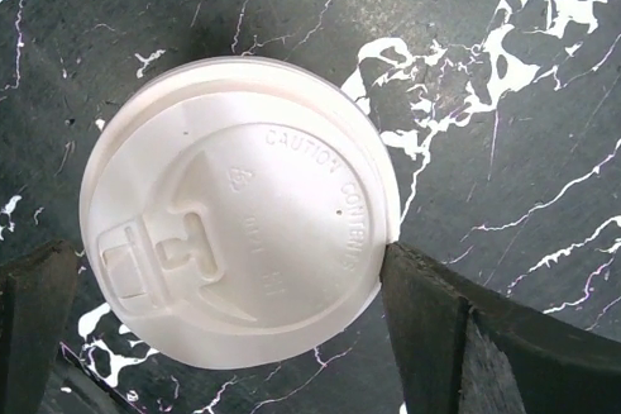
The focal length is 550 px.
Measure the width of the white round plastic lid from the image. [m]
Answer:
Close to 0.083m.
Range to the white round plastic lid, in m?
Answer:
0.139m.
